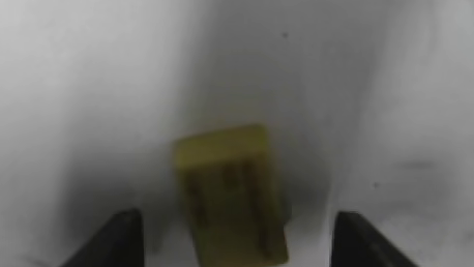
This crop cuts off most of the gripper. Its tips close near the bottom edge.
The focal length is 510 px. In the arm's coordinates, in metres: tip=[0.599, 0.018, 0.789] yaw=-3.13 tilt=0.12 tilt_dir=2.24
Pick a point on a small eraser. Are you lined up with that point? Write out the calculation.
Small eraser: pixel (232, 202)
Where the gripper would land: (237, 262)
Gap right in the image ≈ -0.002 m
Gap up in the image ≈ 0.016 m
Image right, in the arm's axes = (cos(yaw), sin(yaw)) = (cos(-3.13), sin(-3.13)) = (-1.000, -0.012)
Image up, in the arm's axes = (-sin(yaw), cos(yaw)) = (0.012, -1.000)
Move = gap right * image right + gap up * image up = -0.002 * (-1.000, -0.012) + 0.016 * (0.012, -1.000) = (0.002, -0.016) m
Goal = tip + move = (0.599, 0.018) + (0.002, -0.016) = (0.601, 0.002) m
Distance to move = sqrt(0.002^2 + (-0.016)^2) = 0.016 m
Lined up (within 0.02 m)? 0.016 < 0.02, so yes
